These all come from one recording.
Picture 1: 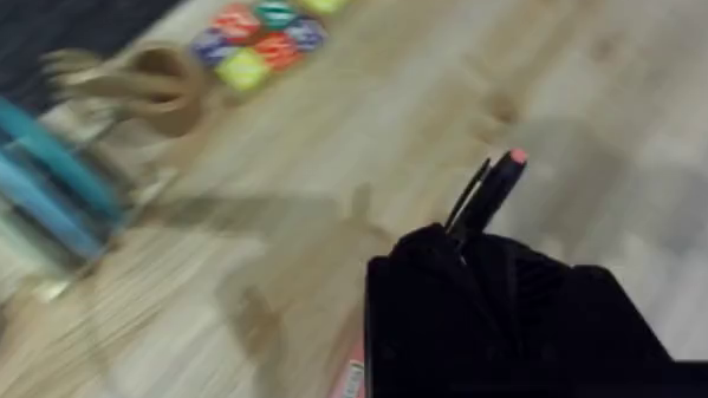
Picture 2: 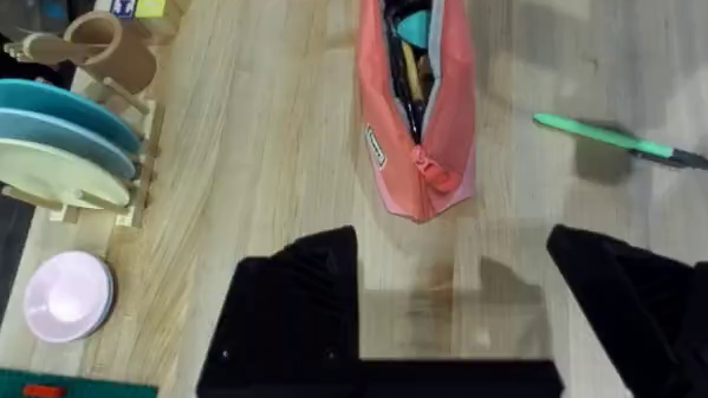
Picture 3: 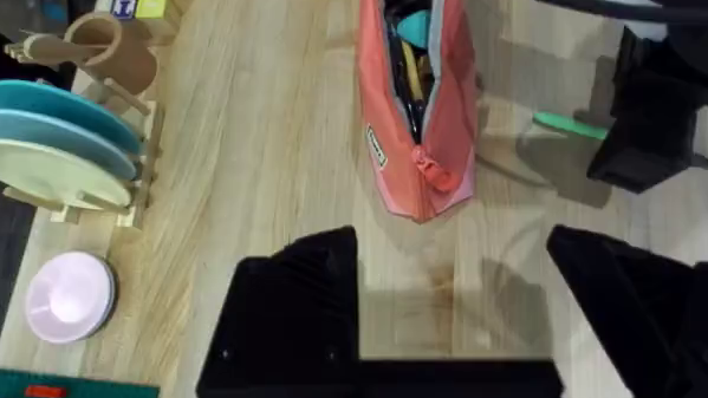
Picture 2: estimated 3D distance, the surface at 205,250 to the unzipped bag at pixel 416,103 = 23.1 cm.
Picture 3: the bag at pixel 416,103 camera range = 37.0 cm.
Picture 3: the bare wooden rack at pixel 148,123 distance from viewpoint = 42.1 cm.
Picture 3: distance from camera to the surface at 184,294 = 38.5 cm.
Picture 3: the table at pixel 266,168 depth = 40.9 cm.
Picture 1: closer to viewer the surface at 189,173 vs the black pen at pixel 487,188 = The black pen at pixel 487,188.
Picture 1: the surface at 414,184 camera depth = 41.5 cm.
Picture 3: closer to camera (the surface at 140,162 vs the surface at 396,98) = The surface at 396,98.
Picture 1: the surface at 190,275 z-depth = 35.6 cm.
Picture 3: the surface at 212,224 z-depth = 40.0 cm.
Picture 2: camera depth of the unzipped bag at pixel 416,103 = 37.1 cm.
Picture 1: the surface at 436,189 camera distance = 42.0 cm.
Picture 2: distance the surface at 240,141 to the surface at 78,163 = 13.8 cm.
